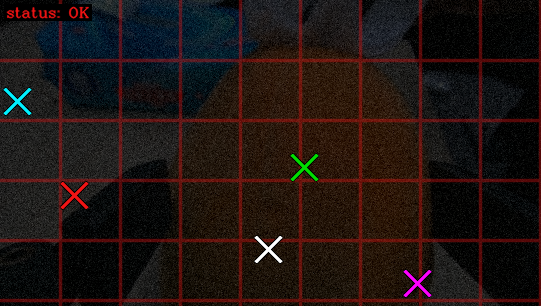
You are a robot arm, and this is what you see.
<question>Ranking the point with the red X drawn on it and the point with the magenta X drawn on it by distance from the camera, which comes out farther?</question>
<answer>point with the red X drawn on it</answer>
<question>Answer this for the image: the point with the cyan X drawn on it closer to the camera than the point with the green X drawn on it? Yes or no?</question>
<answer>no</answer>
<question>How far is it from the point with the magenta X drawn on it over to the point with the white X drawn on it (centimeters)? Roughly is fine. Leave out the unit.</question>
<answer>4</answer>
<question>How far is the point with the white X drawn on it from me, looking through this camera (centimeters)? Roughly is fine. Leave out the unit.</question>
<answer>7</answer>
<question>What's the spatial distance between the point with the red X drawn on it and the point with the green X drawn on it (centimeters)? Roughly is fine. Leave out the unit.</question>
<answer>19</answer>
